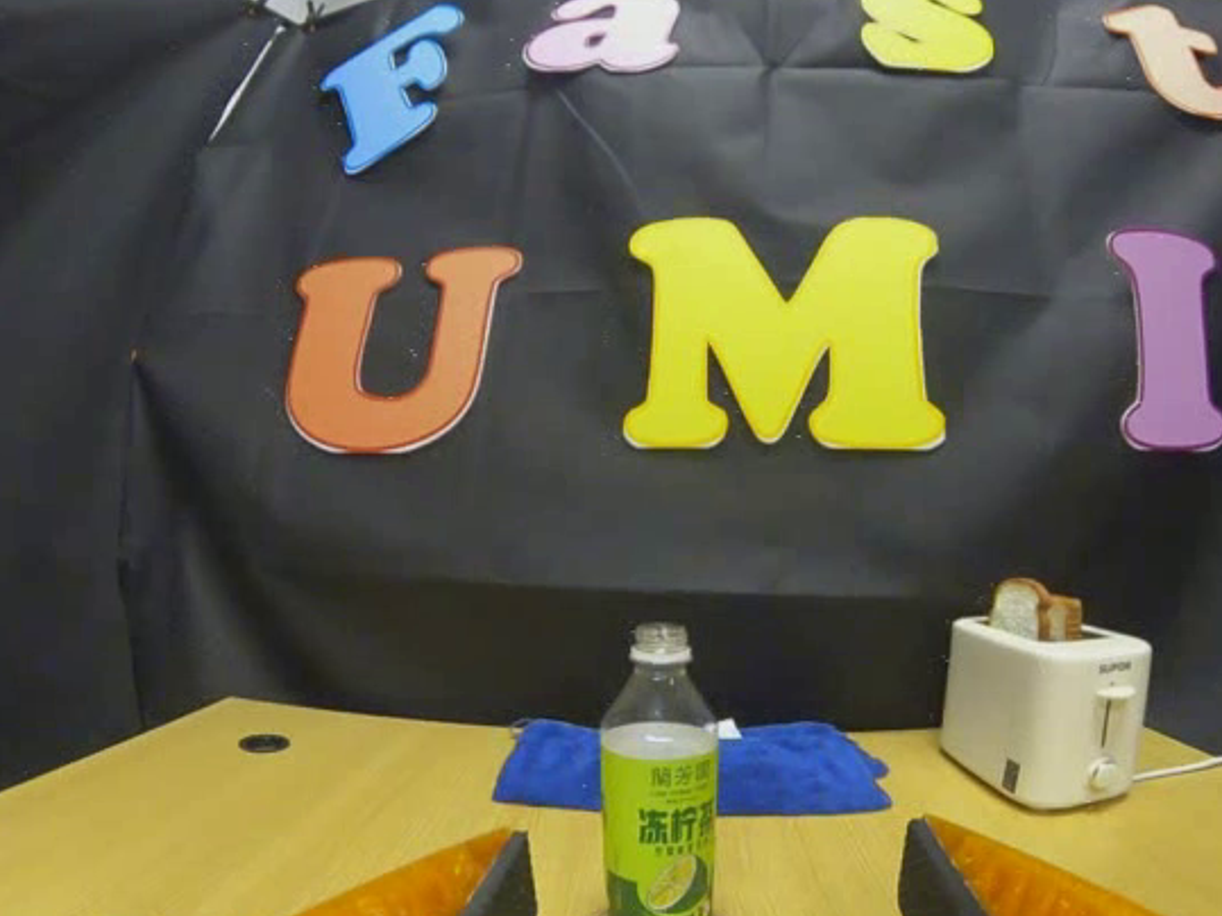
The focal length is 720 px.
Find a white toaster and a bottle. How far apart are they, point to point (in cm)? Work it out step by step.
White toaster: at (1046, 694), depth ≈ 48.7 cm
Bottle: at (654, 728), depth ≈ 31.4 cm
Offset in the image plane ≈ 27.8 cm
Depth offset = 48.7 − 31.4 = 17.3 cm
Distance = √(offset in the image plane² + depth offset²) = √(27.8² + 17.3²) = 32.7 cm
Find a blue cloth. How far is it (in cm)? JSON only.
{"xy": [794, 769], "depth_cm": 57.2}
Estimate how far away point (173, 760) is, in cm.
48.0
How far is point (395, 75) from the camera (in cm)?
77.7
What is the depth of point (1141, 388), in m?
0.671
